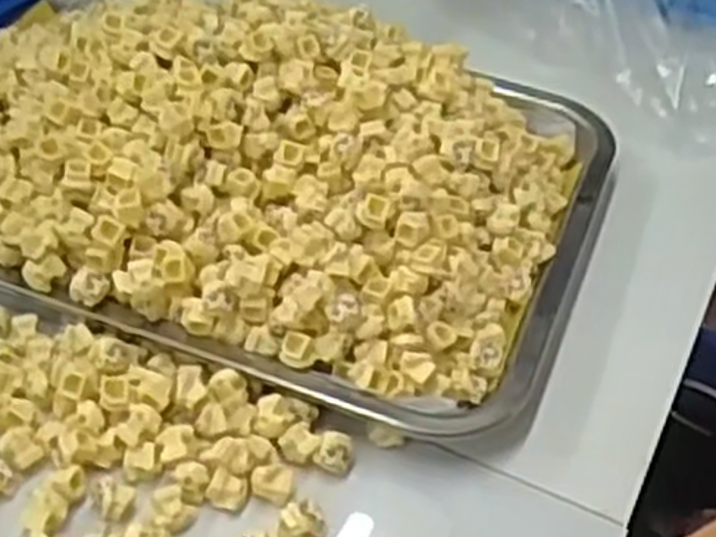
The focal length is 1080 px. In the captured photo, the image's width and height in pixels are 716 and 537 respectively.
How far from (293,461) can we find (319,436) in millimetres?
14

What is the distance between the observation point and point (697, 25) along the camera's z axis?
70.7 centimetres

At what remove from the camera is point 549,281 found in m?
0.493

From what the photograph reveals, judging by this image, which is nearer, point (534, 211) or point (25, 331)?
point (25, 331)

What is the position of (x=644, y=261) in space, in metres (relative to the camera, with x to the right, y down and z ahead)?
(0.137, -0.003, 0.531)

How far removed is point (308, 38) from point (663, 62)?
0.224m

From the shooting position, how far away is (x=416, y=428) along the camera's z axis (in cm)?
43.1

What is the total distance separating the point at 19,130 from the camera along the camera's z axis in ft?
1.576

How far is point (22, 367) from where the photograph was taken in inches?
17.41

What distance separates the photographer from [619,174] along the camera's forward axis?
0.585m

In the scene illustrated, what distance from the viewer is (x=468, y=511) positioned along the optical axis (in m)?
0.428

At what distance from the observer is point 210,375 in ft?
1.432

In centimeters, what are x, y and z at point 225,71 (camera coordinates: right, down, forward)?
(-6.2, -9.2, 50.6)

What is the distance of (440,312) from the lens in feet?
1.515

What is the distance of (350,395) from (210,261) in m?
0.083

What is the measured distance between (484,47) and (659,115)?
13.9cm

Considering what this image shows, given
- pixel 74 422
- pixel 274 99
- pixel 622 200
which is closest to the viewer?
pixel 74 422

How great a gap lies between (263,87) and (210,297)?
117 mm

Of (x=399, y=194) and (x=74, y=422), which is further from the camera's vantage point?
(x=399, y=194)

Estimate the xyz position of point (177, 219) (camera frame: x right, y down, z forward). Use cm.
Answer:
(-7.8, -2.1, 46.4)

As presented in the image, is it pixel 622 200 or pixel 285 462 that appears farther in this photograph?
pixel 622 200

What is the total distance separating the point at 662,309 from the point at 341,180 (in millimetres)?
157

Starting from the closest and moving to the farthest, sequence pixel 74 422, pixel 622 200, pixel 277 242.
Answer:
pixel 74 422 → pixel 277 242 → pixel 622 200
